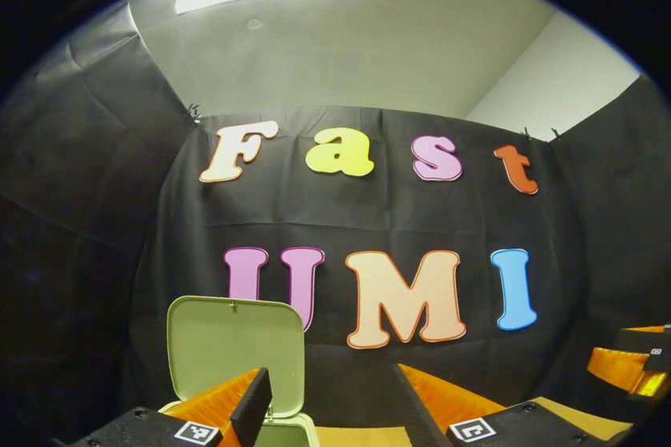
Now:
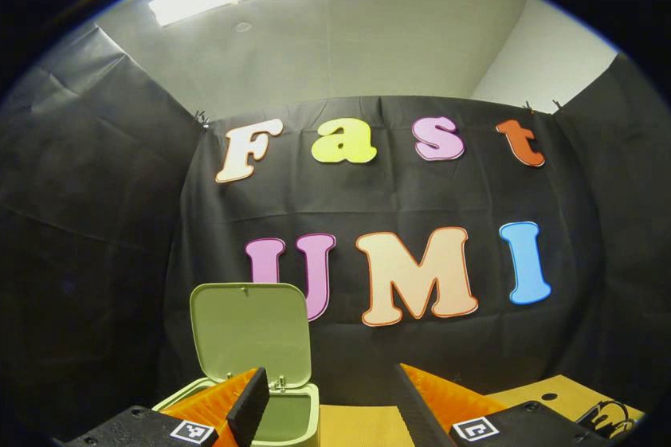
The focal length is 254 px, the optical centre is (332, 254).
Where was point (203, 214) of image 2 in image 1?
[182, 214]
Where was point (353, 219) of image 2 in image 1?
[344, 234]
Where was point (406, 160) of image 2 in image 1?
[402, 177]
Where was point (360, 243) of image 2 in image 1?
[350, 260]
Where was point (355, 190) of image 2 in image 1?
[348, 204]
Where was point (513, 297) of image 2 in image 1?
[500, 323]
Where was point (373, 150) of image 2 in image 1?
[370, 164]
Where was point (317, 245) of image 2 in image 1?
[304, 259]
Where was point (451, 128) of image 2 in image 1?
[450, 149]
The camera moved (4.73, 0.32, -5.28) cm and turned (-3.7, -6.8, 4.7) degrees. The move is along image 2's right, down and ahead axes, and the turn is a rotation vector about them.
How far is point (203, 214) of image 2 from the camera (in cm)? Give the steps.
Match in image 1: (182, 214)
Lens distortion: too large to triangulate
Depth by eye ~ 87.5 cm
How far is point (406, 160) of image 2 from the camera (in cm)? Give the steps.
Match in image 1: (402, 177)
Lens distortion: too large to triangulate
Depth by eye ~ 77.8 cm
